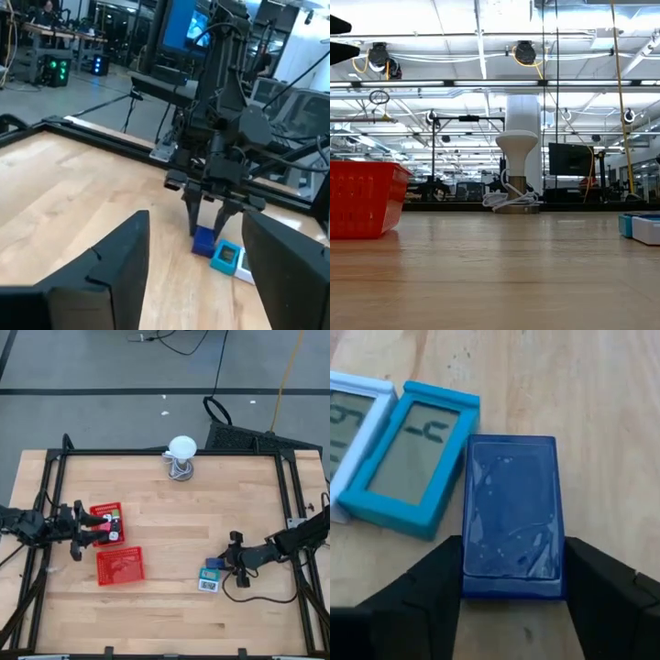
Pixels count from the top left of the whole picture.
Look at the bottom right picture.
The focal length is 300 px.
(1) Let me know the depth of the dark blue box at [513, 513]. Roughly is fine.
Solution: approximately 10 centimetres
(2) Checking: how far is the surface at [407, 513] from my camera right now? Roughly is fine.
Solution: approximately 10 centimetres
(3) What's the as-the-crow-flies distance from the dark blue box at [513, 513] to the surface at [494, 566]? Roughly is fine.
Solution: approximately 2 centimetres
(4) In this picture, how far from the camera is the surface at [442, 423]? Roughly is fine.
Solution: approximately 12 centimetres
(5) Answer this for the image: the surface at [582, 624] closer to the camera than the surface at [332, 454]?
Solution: yes
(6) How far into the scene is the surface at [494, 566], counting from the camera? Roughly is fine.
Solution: approximately 9 centimetres
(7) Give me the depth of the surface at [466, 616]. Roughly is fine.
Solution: approximately 10 centimetres
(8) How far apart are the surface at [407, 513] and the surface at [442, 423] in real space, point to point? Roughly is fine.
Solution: approximately 4 centimetres
